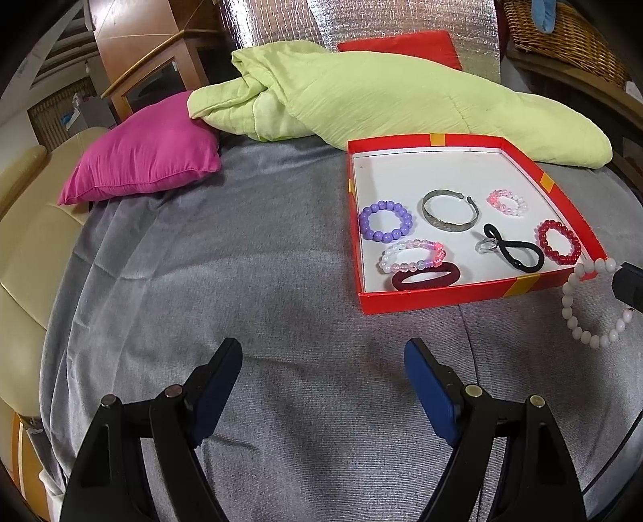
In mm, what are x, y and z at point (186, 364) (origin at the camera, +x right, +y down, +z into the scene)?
(-120, 79, 186)

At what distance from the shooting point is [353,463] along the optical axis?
0.119m

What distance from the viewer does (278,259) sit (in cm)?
23.9

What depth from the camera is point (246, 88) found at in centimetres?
30.6

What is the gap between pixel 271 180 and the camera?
1.221 ft

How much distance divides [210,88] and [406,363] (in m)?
0.480

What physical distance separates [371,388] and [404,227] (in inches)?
5.77

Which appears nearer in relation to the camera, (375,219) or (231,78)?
(375,219)

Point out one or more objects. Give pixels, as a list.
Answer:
- white bead bracelet [591, 304]

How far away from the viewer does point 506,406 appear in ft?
0.197

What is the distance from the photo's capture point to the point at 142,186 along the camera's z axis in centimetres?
35.5

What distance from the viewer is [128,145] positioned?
313mm

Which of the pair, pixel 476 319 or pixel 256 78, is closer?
pixel 476 319

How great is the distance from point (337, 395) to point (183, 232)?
32.4cm

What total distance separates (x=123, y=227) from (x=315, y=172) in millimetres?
377

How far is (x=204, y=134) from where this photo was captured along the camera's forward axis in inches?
13.92

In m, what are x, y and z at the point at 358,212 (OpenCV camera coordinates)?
(0.039, -0.067, 0.254)

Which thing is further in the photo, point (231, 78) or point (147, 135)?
point (231, 78)
